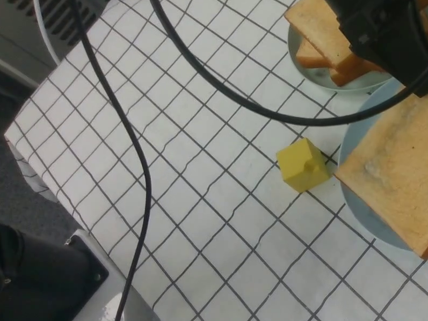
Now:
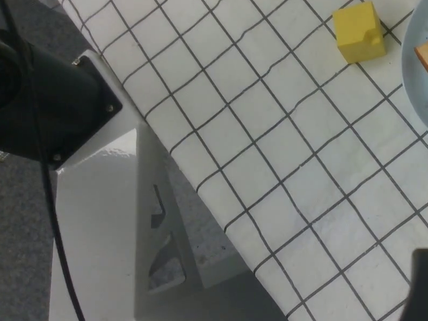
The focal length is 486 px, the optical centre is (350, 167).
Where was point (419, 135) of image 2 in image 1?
[369, 242]
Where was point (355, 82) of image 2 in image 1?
[308, 208]
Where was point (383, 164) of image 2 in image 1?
[342, 276]
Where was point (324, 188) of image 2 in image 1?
[293, 311]
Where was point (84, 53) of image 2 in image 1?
[75, 233]
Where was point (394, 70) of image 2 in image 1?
[339, 189]
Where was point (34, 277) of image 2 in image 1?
out of view
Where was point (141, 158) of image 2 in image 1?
[128, 318]
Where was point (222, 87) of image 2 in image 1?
[194, 237]
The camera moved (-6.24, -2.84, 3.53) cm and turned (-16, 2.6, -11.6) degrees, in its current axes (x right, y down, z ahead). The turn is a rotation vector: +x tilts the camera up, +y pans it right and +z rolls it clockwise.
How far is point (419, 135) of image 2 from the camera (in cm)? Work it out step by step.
Match in image 1: (369, 242)
Lens distortion: small
With the camera's turn undone = (369, 242) rotated by (16, -2.6, 11.6) degrees = (345, 106)
Parallax in x = 345 - 419 = -74 px
Pixels from centre = 345 - 350 = -5 px
Depth = (focal length * move right - pixels from centre * move ahead) / parallax = (486 * (-6.24) - (-5) * 3.53) / (-74) = (-3032.64 - (-17.65)) / (-74) = -3014.99 / (-74) = 40.7 cm
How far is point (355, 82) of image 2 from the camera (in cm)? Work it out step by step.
Match in image 1: (308, 208)
Lens distortion: small
With the camera's turn undone = (308, 208) rotated by (16, -2.6, 11.6) degrees = (291, 60)
Parallax in x = 291 - 355 = -64 px
Pixels from centre = 291 - 350 = -59 px
Depth = (focal length * move right - pixels from centre * move ahead) / parallax = (486 * (-6.24) - (-59) * 3.53) / (-64) = (-3032.64 - (-208.27)) / (-64) = -2824.37 / (-64) = 44.1 cm
